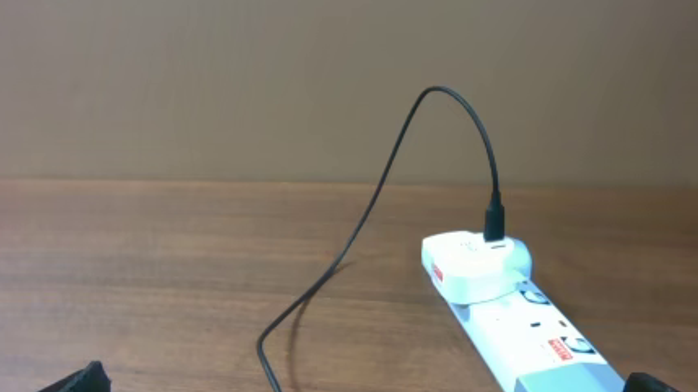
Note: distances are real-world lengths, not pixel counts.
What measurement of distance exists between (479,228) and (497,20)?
214mm

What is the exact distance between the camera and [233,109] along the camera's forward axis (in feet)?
2.06

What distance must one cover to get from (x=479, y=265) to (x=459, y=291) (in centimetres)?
2.3

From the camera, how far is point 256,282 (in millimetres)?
456

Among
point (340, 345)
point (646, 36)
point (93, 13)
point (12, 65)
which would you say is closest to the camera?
point (340, 345)

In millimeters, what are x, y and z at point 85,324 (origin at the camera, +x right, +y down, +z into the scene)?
(-206, 101, 417)

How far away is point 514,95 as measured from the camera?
56.5cm

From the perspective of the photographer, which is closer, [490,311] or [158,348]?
[490,311]

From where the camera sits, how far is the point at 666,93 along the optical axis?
1.767ft

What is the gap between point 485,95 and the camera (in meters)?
0.57

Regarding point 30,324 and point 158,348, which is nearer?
point 158,348

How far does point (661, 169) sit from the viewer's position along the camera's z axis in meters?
0.57

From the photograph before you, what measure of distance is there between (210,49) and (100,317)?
319 millimetres

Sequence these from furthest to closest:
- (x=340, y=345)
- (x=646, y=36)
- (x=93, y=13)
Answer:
(x=93, y=13) > (x=646, y=36) > (x=340, y=345)

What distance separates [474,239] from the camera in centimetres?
38.1

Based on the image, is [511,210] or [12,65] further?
[12,65]

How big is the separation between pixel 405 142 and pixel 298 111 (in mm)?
129

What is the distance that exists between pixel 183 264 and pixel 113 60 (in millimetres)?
287

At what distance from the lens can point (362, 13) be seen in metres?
0.56

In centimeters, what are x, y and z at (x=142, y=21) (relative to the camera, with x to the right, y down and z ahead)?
(-23.1, -19.5, 60.0)

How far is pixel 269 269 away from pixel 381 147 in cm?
21.7

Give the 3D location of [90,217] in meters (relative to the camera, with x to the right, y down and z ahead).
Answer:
(-0.286, 0.024, 0.592)

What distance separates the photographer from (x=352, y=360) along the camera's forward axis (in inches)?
14.21
